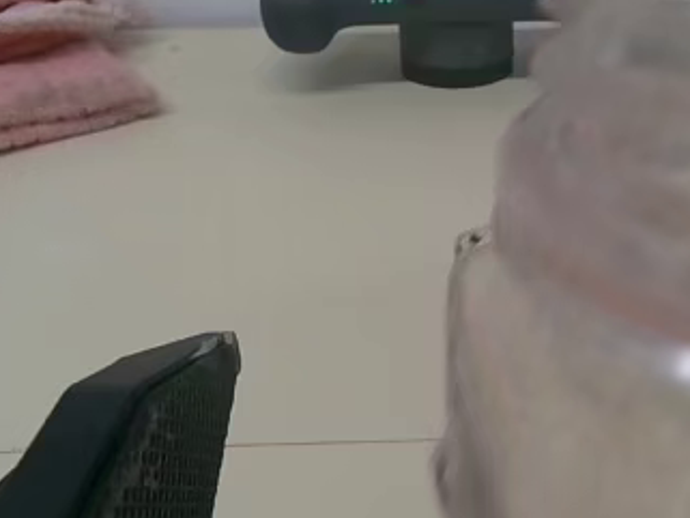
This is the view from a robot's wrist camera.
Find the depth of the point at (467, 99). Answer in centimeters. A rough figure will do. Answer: 46
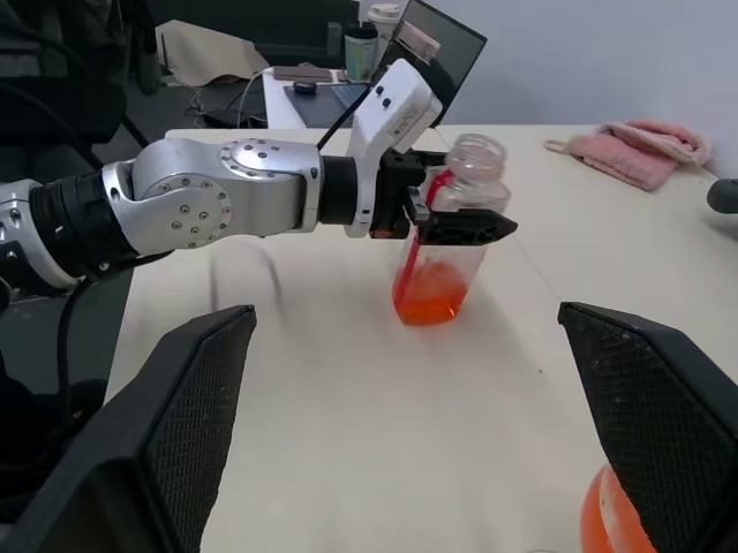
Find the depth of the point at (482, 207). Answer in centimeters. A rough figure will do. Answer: 31
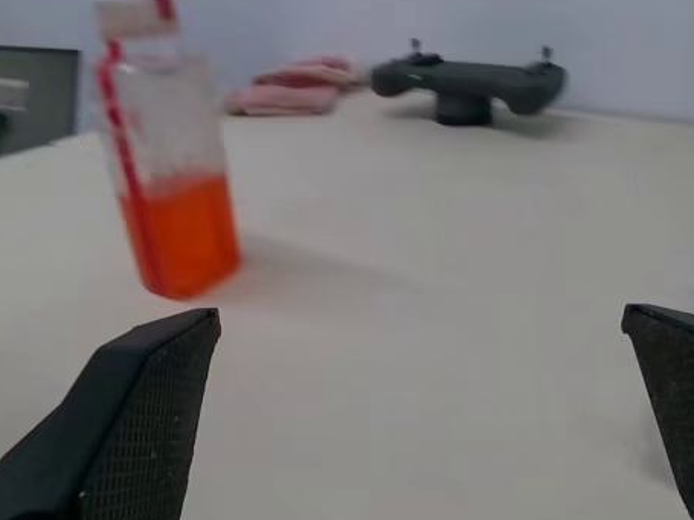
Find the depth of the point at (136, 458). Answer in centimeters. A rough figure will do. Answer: 7
